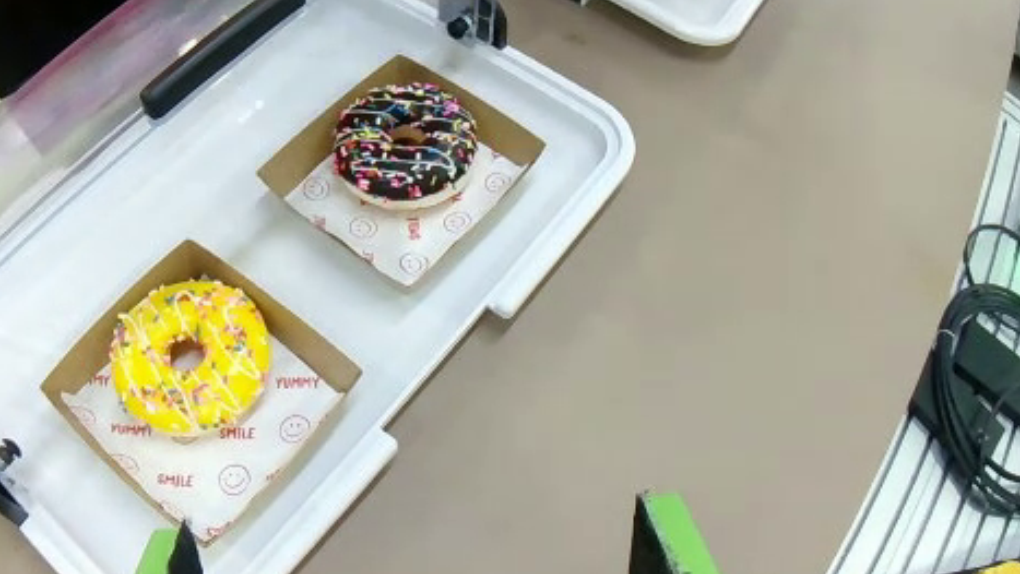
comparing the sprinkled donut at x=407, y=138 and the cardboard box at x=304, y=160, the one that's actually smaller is the sprinkled donut.
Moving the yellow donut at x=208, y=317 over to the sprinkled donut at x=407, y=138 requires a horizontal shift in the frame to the right.
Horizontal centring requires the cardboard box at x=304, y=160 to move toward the right.
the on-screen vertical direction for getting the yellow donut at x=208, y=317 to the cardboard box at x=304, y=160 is up
